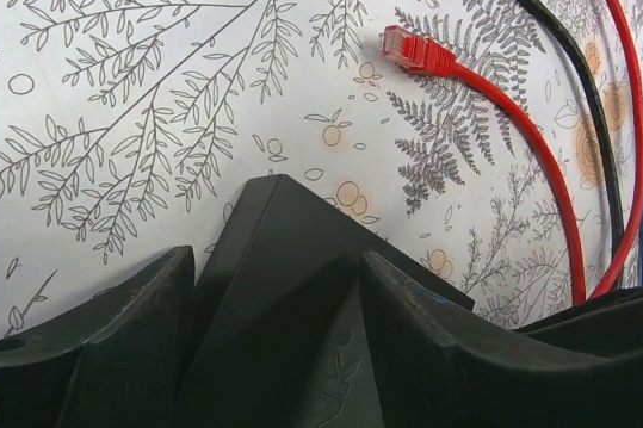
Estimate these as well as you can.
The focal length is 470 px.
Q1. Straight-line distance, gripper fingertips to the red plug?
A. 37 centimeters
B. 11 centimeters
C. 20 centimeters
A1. B

